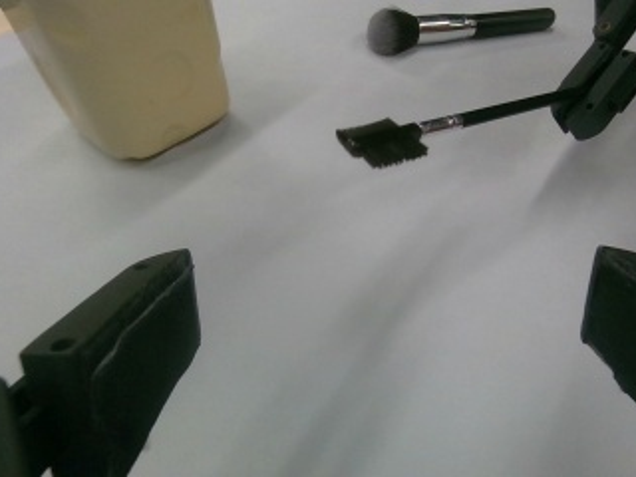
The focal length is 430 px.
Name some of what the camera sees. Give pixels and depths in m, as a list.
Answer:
- fluffy makeup brush (460,24): 0.329 m

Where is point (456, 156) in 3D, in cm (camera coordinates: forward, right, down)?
(25.7, 8.4, -5.0)

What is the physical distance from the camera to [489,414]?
165 mm

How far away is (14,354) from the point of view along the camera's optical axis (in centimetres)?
18.5

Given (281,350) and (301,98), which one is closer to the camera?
(281,350)

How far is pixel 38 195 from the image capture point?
9.46 inches

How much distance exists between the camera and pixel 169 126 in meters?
0.246

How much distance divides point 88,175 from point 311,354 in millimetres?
165

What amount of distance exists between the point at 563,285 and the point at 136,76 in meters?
0.230

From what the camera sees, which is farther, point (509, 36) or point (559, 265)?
point (509, 36)

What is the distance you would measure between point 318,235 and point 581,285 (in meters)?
0.131

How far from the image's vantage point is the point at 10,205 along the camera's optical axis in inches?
9.32

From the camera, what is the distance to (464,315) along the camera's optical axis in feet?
0.629

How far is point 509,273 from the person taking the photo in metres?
0.205

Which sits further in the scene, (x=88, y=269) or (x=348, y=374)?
(x=88, y=269)

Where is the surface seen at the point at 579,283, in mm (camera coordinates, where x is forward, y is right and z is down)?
(201, 127, 22)

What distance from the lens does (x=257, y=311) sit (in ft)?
0.642

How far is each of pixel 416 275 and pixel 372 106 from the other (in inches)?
5.32
